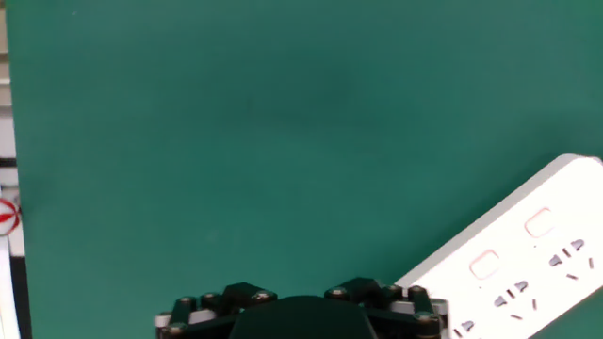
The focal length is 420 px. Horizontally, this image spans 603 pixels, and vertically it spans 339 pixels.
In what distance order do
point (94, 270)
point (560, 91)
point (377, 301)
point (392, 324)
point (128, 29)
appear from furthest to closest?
point (94, 270), point (128, 29), point (560, 91), point (377, 301), point (392, 324)

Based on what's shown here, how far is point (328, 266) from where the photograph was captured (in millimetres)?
304

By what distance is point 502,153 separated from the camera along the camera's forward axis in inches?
11.10

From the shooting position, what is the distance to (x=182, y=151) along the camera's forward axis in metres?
0.307

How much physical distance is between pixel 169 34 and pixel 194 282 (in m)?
0.180

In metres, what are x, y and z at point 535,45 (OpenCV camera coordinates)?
(0.147, -0.083, 0.273)

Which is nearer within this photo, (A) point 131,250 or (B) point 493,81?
(B) point 493,81

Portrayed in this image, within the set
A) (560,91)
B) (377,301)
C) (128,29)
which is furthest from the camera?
(128,29)

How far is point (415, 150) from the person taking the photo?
0.288m

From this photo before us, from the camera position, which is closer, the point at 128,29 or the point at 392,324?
the point at 392,324

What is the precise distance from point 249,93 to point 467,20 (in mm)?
152

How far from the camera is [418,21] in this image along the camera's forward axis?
0.279m

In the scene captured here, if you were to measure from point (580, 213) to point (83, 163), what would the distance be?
1.100 feet

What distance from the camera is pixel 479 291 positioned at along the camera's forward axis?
268mm

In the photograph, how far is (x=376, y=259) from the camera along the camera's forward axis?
299mm

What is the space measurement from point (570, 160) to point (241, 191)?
21.2 centimetres

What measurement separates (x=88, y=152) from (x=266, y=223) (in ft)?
0.465

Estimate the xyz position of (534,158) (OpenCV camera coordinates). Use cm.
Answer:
(15.0, -1.1, 28.0)

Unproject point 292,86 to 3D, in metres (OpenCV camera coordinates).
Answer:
(-0.009, -0.062, 0.293)

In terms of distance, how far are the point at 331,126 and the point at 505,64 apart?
0.119 metres

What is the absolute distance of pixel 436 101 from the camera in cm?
28.3

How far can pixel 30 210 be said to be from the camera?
32.4 cm

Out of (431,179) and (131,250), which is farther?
(131,250)
